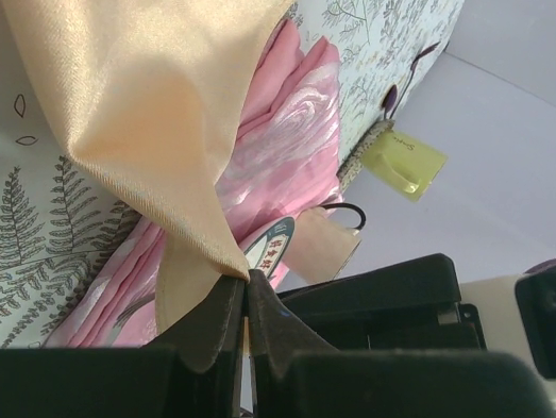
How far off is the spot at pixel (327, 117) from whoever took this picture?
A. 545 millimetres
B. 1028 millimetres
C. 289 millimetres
C.
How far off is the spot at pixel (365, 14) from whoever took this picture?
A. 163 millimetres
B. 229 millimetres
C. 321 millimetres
C.
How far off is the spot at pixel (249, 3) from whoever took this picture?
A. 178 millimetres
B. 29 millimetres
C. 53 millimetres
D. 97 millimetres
A.
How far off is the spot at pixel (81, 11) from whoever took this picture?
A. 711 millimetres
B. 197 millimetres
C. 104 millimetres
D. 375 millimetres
C.
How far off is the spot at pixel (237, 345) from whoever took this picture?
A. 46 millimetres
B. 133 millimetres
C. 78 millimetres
C.
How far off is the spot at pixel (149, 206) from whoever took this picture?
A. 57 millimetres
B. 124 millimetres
B.
